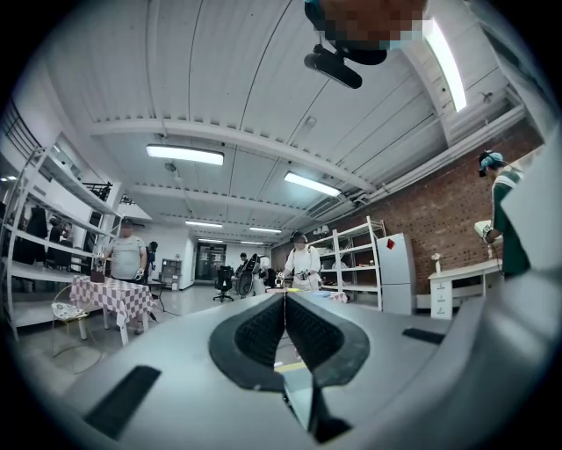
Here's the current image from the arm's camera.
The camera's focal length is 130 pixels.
Compute the depth of the spot at <256, 127> in camera coordinates.
Answer:
Approx. 5.2 ft.
Give me the depth of the spot at <205, 183>.
Answer:
Approx. 9.0 ft.
How far is the spot at <366, 293> from the spot at <256, 127>?
Answer:
Approx. 13.0 ft.
